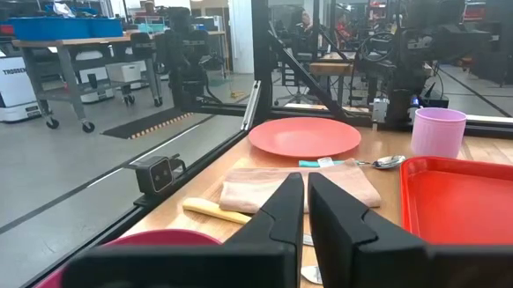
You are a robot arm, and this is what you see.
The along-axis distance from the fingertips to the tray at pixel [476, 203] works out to 0.258 meters.
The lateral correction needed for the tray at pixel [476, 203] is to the right.
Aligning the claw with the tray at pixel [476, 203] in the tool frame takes 0.272 meters to the right and 0.171 meters down.
